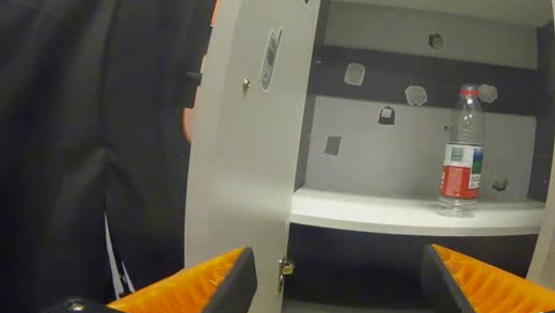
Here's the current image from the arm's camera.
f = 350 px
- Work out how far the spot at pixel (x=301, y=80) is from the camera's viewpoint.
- 37.9 cm
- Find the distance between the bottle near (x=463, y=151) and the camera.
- 43.8 cm
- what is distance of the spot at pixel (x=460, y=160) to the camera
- 44.4 cm
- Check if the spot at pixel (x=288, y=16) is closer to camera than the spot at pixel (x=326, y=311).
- yes
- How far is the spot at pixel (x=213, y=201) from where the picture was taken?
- 20.0 cm
